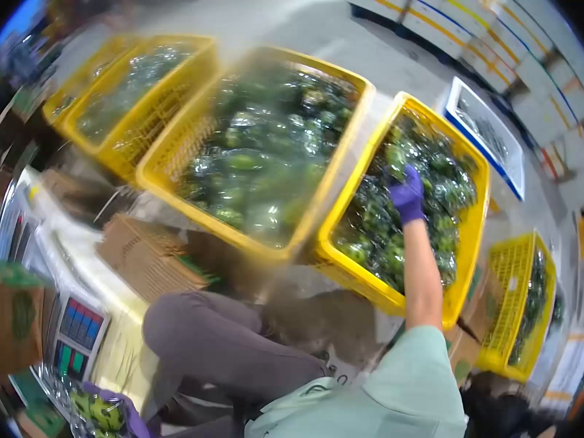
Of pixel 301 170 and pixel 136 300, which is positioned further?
pixel 301 170

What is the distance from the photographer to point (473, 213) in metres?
0.537

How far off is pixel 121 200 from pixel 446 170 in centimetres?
117.8

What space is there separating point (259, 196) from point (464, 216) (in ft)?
2.053

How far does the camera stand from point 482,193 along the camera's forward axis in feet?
1.747

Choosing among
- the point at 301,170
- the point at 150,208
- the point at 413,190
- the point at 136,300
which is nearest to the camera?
the point at 136,300

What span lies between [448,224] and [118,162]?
1.025 m

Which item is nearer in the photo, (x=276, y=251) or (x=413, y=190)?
(x=276, y=251)

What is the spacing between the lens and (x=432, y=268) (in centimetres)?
34.0

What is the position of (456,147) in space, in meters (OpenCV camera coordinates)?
(0.570, -0.250, 0.593)

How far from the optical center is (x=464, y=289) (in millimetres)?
421

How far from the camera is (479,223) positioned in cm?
49.6

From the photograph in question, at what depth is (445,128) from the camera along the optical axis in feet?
1.942

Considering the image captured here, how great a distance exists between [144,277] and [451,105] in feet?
3.619

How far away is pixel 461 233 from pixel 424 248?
0.980ft

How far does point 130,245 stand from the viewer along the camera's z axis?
433 millimetres

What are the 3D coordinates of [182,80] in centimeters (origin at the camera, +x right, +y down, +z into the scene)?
(-37.1, -47.7, 59.1)

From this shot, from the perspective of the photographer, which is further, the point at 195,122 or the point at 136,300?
the point at 195,122

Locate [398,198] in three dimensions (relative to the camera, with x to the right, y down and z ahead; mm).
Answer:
(247, -49, 478)

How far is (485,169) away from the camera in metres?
0.549

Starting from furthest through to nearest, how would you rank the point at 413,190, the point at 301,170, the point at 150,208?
the point at 150,208, the point at 301,170, the point at 413,190

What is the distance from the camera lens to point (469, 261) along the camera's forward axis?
0.454 meters

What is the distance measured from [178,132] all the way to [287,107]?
0.326m
